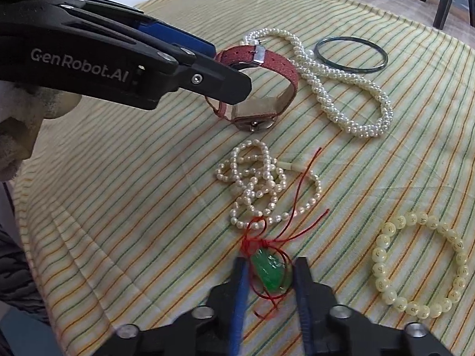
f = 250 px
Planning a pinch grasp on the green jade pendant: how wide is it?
About 1.4cm.
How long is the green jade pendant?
About 2.4cm.
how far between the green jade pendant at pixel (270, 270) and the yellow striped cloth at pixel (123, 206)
About 10.8cm.
